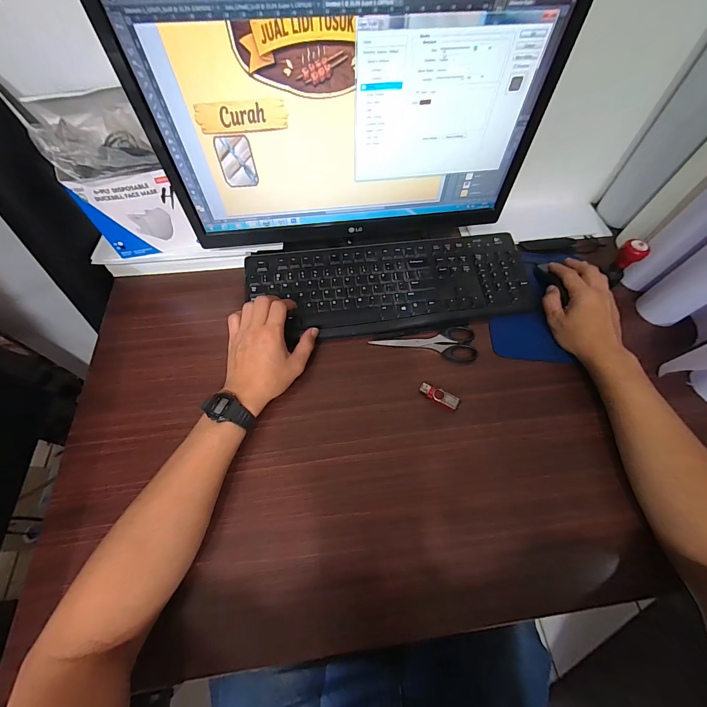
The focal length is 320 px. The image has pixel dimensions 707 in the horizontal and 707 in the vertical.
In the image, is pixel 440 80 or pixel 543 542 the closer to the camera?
pixel 440 80

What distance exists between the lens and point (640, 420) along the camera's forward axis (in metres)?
0.374

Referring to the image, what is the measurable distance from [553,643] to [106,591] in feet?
3.943

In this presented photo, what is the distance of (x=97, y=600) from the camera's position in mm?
259

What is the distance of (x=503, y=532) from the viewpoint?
36.7cm

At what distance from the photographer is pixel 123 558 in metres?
0.278

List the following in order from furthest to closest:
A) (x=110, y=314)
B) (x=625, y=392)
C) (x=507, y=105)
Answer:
(x=110, y=314) → (x=625, y=392) → (x=507, y=105)

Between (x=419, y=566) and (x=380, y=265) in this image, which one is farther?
(x=380, y=265)

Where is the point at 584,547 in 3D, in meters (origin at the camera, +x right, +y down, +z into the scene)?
(0.264, 0.221, 0.360)

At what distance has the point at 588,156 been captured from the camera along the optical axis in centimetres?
60.2

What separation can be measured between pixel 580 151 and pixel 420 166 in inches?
17.52

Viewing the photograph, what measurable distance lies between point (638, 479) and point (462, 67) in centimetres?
49.2

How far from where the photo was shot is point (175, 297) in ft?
1.729

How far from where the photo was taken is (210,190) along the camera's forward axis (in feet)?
1.281

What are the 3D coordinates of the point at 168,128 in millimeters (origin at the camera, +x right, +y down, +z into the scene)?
(-192, -234, 328)

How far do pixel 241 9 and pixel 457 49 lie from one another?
20.0 centimetres

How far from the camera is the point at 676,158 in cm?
47.6

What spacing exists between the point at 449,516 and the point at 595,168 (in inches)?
26.88

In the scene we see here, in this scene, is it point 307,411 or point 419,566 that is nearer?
point 419,566

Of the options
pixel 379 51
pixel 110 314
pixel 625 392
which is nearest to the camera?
pixel 379 51

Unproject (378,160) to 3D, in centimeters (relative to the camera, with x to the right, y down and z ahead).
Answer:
(3.1, -23.5, 38.5)

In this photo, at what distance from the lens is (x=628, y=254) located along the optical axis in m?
0.486

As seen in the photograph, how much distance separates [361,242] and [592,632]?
3.814ft
